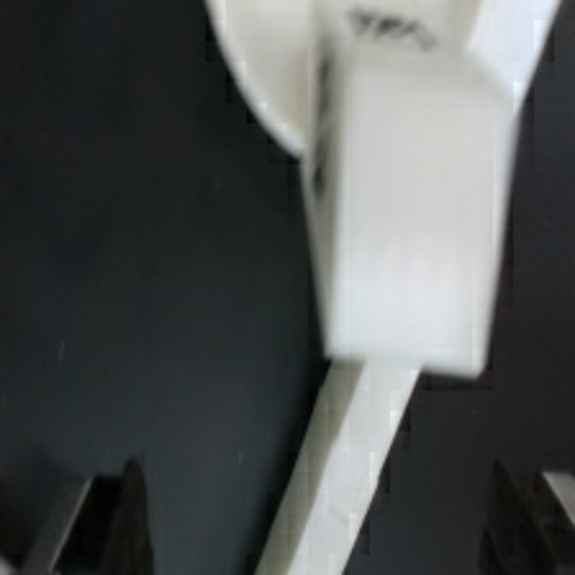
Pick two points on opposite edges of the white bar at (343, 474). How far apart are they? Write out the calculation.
True span: about 3.7 cm
Opposite edges: (298, 458), (375, 486)
Apparent span = sqrt((375 - 298)^2 + (486 - 458)^2) = 82 px
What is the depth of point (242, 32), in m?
0.150
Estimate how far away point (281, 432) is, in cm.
19.1
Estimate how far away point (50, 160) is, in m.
0.161
